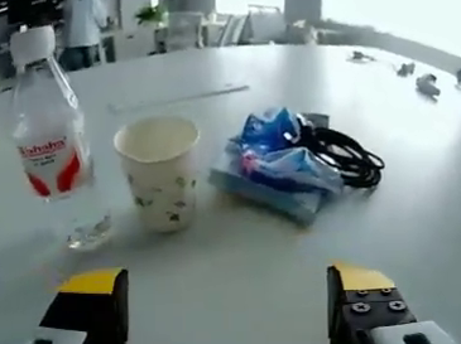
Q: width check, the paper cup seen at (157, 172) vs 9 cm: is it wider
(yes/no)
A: no
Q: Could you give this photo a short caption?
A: A robot gripper faces a white table with everyday items on it in a bright room.
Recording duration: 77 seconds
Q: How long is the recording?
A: The recording lasts 77 seconds.
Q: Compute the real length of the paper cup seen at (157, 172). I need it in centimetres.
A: 9.9 cm
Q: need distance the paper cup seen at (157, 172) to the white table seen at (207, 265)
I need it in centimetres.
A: 8.2 cm
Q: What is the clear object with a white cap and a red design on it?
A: A plastic bottle
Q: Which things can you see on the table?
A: There is a clear plastic bottle, a paper cup, some shiny blue packaging, a black cable, a thin pale strip and a few small items farther back.
